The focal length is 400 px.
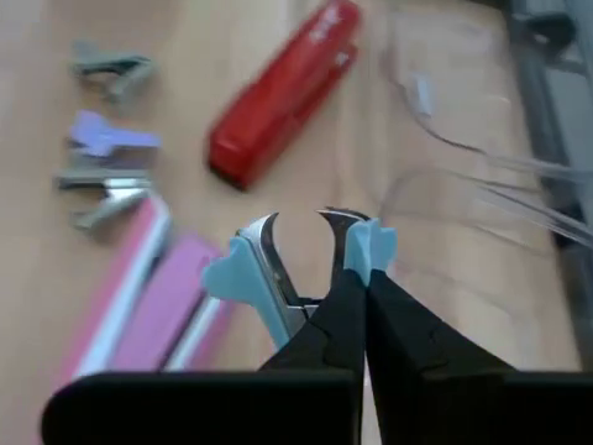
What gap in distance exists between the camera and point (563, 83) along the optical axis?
367 mm

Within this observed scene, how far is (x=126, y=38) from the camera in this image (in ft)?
1.080

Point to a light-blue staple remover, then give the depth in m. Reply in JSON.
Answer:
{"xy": [257, 287], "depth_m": 0.127}

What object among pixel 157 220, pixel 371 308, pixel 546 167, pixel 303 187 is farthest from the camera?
pixel 546 167

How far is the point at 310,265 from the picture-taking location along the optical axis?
0.925 feet

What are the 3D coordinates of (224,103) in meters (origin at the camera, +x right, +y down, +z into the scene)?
(-0.057, -0.094, 0.321)

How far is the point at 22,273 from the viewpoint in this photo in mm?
253

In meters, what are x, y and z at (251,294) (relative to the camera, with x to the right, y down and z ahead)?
(-0.014, 0.023, 0.128)

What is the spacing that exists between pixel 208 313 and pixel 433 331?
18.1cm

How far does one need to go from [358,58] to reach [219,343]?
27.0 cm

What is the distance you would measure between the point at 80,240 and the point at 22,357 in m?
0.073

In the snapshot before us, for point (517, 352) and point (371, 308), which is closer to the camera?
point (371, 308)

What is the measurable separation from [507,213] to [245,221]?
216 mm

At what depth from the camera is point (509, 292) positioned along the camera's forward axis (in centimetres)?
29.6

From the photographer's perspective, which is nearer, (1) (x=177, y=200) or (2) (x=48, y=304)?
(2) (x=48, y=304)

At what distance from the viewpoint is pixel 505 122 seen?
1.186 feet

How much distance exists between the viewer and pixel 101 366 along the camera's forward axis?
0.210 m

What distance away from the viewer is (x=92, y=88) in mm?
307
